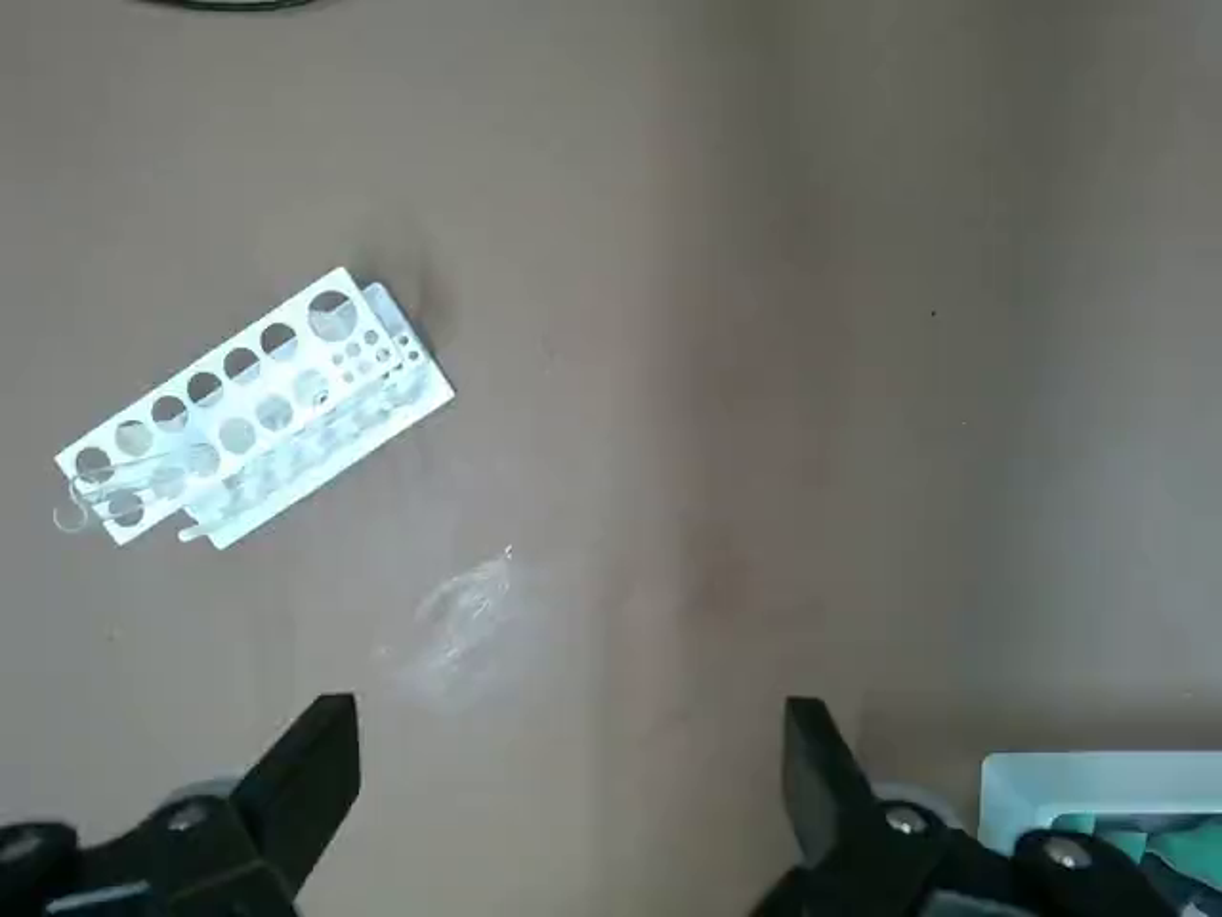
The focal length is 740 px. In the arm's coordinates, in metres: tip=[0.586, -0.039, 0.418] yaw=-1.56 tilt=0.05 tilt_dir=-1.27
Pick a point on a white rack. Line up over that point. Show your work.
White rack: pixel (251, 413)
Where the gripper would land: (585, 473)
Gap right in the picture ≈ -0.209 m
Gap up in the picture ≈ 0.050 m
Picture right, in the arm's axes = (cos(yaw), sin(yaw)) = (cos(-1.56), sin(-1.56)) = (0.011, -1.000)
Picture up, in the arm's axes = (-sin(yaw), cos(yaw)) = (1.000, 0.011)
Move = gap right · picture right + gap up · picture up = -0.209 · (0.011, -1.000) + 0.050 · (1.000, 0.011) = (0.048, 0.210) m
Target = tip + move = (0.586, -0.039) + (0.048, 0.210) = (0.634, 0.171) m
Length of the move = √(0.048² + 0.210²) = 0.215 m
Lined up to begin with (within 0.02 m)? 0.215 ≥ 0.02, so no
